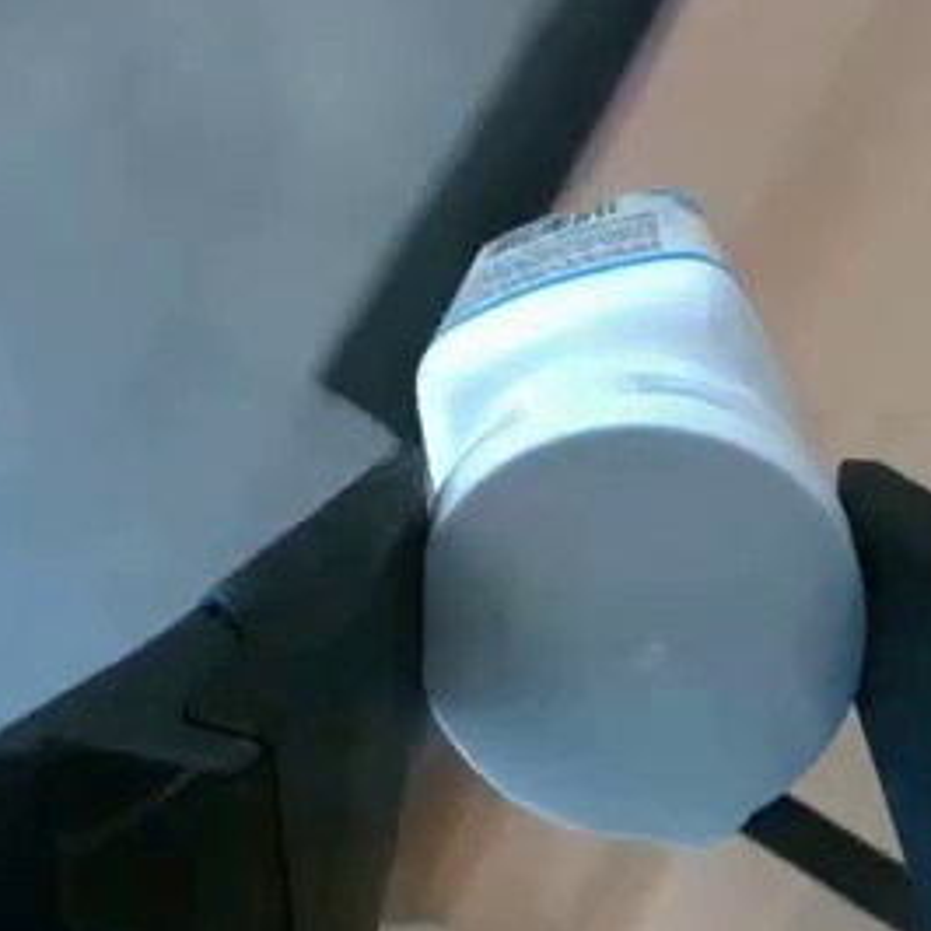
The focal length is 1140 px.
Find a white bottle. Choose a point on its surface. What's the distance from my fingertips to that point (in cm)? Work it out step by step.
Where the fingertips would meet: pixel (651, 519), depth ≈ 11.0 cm
White bottle: pixel (645, 603), depth ≈ 9.5 cm
Ahead = object depth - fingertip depth = 9.5 - 11.0 = -1.5 cm
Right of the fingertips ≈ -0.2 cm
Down from the fingertips ≈ 0.5 cm
Straight-line distance = √(ahead² + right² + down²) = √((-1.5)² + (-0.2)² + 0.5²) = 1.6 cm
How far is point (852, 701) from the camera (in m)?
0.096
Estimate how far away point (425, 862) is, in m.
0.349
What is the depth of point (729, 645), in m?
0.094
